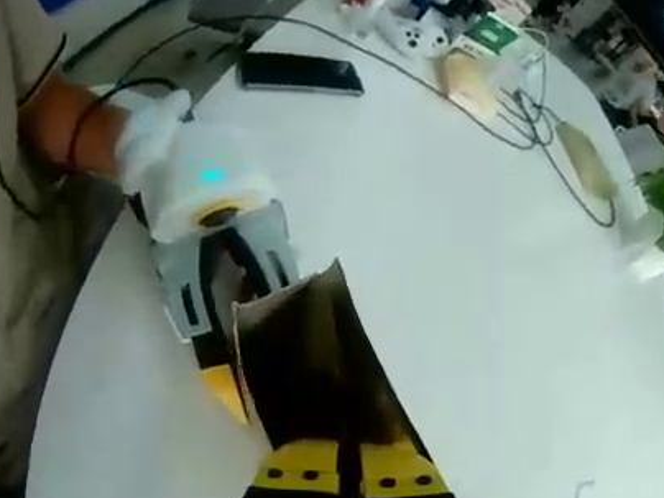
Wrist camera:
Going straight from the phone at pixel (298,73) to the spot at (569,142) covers 63.3 centimeters.
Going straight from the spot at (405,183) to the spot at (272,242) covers 21.2 centimeters.
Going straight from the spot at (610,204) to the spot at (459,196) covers 55.1 centimeters.
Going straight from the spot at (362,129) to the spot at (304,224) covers 16.5 centimeters.
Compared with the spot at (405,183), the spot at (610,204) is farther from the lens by 24.8 centimeters.
